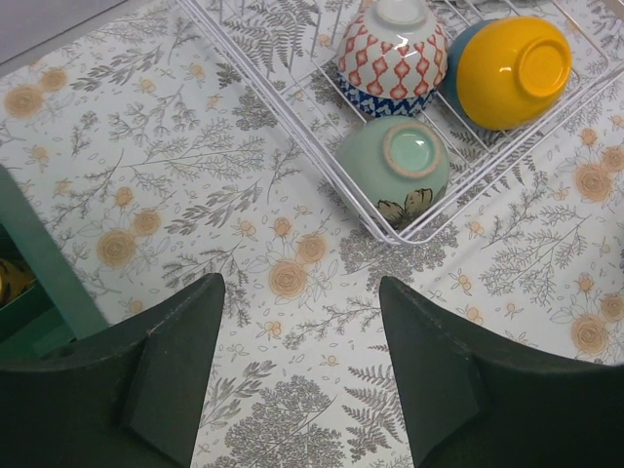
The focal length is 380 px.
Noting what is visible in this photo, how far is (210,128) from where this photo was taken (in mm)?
426

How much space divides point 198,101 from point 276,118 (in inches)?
3.88

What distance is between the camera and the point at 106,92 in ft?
1.409

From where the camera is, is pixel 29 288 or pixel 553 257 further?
pixel 553 257

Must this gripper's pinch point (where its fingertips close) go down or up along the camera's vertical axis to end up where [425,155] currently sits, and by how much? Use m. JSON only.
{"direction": "up", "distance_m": 0.092}

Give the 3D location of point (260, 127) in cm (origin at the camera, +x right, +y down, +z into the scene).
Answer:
(-4.9, -12.4, 42.9)

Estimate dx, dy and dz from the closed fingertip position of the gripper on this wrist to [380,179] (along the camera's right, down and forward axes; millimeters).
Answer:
(70, -70, 196)

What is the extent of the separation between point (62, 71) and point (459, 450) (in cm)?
52.4

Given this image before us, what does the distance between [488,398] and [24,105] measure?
0.526 m

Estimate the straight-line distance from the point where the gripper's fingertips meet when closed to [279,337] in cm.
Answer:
25.5

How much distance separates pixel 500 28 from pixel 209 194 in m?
0.334

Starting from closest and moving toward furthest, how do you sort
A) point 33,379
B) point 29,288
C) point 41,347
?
point 33,379 < point 29,288 < point 41,347

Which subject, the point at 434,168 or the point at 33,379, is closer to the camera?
the point at 33,379

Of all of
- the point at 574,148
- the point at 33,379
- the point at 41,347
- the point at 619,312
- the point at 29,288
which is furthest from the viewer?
the point at 574,148

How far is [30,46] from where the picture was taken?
0.448 m

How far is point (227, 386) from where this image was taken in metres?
0.378

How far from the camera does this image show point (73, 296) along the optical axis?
0.344 m

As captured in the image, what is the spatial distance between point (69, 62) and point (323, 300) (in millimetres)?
395

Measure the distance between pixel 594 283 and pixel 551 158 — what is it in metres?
0.147

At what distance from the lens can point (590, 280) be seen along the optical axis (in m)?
0.414

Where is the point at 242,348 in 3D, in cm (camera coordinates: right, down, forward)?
(-6.3, 11.2, 38.5)

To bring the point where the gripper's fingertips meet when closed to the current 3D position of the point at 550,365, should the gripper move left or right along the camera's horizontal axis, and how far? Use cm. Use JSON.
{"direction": "right", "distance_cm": 4.5}

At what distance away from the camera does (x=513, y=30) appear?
0.356 m

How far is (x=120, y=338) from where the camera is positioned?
8.4 cm

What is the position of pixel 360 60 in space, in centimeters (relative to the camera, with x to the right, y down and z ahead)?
(5.4, -17.1, 36.9)

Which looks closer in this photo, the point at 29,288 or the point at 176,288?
the point at 29,288

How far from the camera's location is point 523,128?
443 mm
